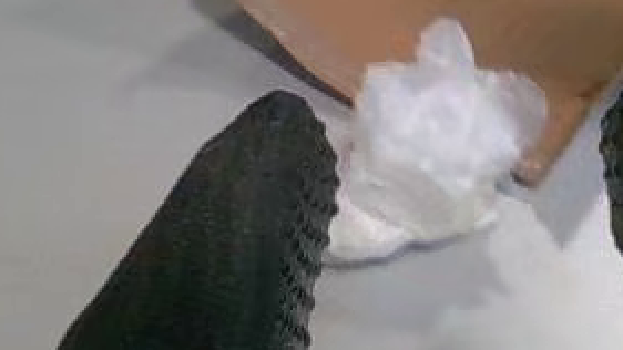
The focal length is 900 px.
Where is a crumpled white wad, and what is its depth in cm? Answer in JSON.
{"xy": [431, 140], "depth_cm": 24.9}
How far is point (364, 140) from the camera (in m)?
0.26
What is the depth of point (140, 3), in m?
0.38
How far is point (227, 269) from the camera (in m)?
0.07
